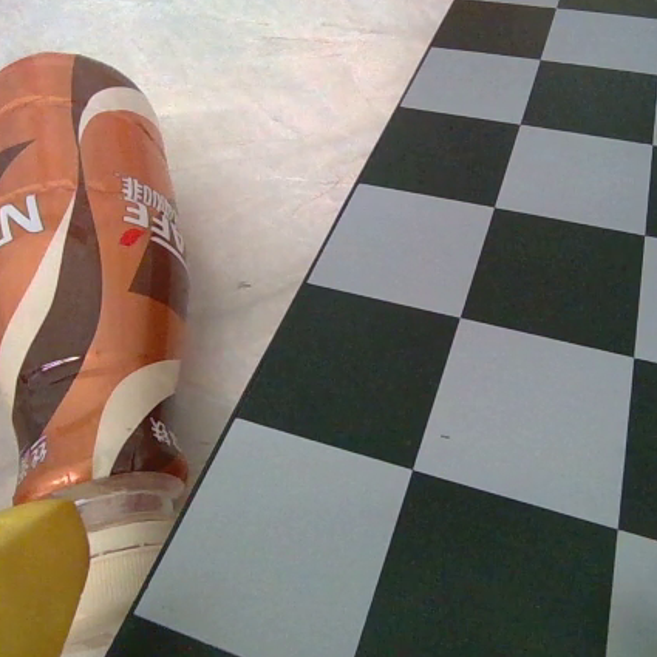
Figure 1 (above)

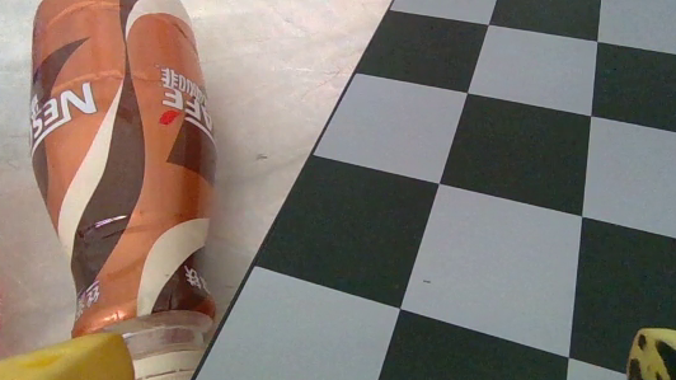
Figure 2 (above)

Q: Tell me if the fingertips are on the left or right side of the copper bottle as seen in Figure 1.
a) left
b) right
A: b) right
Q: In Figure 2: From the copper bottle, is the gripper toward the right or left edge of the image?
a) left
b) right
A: b) right
